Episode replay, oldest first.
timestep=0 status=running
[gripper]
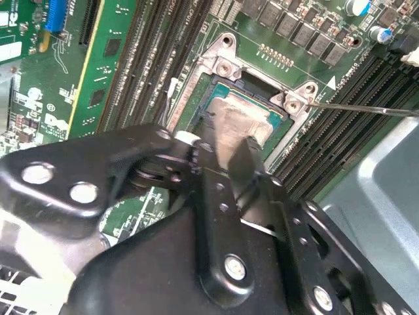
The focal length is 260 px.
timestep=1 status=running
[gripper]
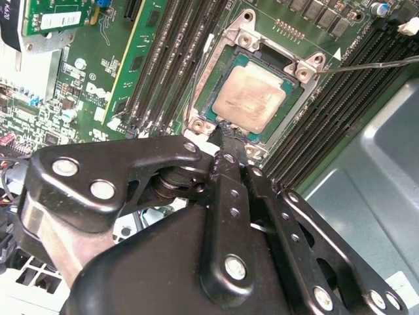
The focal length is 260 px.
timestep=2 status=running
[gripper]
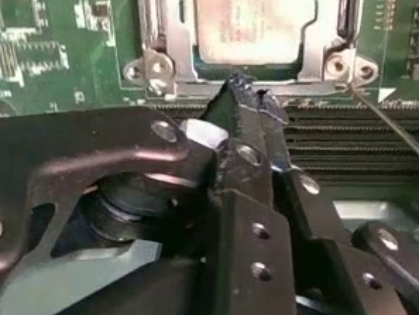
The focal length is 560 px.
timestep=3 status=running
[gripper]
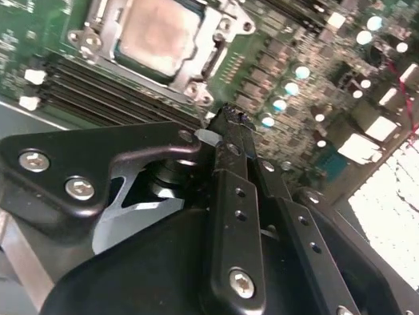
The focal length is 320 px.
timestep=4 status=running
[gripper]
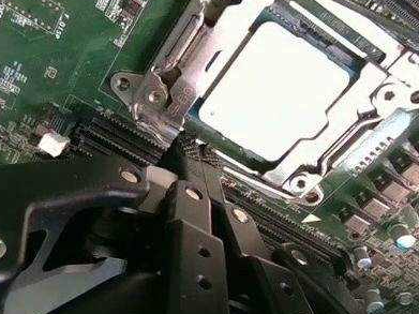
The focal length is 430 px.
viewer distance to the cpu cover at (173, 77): 15.6 centimetres
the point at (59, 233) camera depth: 9.2 centimetres
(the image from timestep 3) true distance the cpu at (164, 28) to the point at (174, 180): 11.5 centimetres
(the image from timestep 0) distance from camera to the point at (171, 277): 5.8 centimetres
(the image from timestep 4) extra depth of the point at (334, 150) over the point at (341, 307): 6.8 centimetres
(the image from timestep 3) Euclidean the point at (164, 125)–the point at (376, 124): 15.2 centimetres
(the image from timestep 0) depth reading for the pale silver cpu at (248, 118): 15.6 centimetres
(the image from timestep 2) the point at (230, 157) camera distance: 11.6 centimetres
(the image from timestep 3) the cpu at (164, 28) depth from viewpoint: 18.7 centimetres
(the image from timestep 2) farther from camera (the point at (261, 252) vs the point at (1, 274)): The point at (261, 252)
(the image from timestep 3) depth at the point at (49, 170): 6.9 centimetres
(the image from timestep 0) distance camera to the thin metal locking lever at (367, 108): 11.2 centimetres
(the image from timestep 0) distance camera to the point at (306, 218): 10.8 centimetres
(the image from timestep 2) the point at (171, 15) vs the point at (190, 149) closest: The point at (190, 149)
